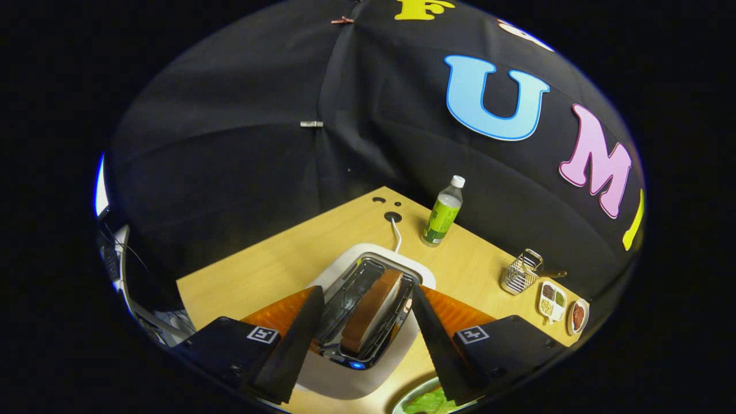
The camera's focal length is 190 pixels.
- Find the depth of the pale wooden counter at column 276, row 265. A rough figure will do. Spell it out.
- Three hundred sixty-eight millimetres.
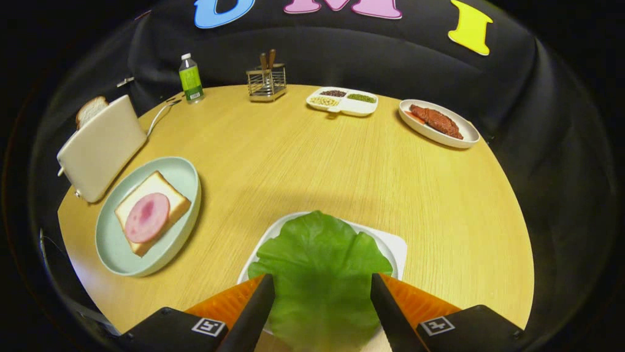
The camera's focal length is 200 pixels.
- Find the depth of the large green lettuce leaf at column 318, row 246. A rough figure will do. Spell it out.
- One hundred sixty-one millimetres.
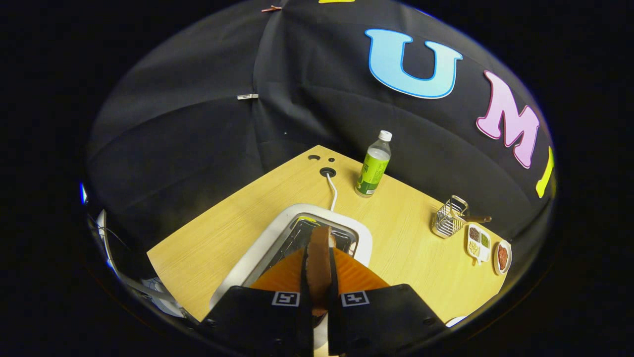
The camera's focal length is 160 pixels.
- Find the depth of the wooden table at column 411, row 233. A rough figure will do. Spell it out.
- Three hundred seventy-five millimetres.
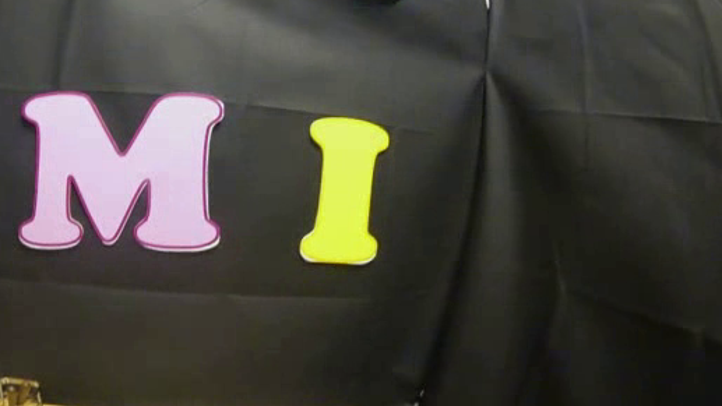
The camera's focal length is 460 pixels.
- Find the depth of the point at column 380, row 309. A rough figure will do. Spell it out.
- Nine hundred seventeen millimetres.
